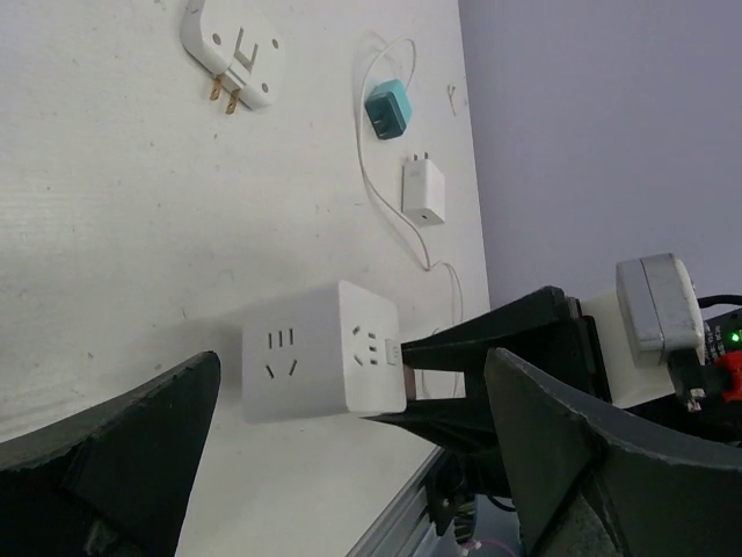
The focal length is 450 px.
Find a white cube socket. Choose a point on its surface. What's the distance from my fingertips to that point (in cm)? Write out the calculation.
Where the fingertips would meet: pixel (353, 357), depth ≈ 14.8 cm
White cube socket: pixel (423, 182), depth ≈ 47.2 cm
Forward = object depth − fingertip depth = 47.2 − 14.8 = 32.4 cm
Right of the fingertips ≈ 5.5 cm
Down from the fingertips ≈ -12.8 cm
Total distance = √(forward² + right² + down²) = √(32.4² + 5.5² + (-12.8)²) = 35.3 cm
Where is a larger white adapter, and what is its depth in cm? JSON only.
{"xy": [320, 347], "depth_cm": 19.5}
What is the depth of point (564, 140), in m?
0.731
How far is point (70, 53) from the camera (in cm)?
19.3
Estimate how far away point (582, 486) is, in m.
0.082
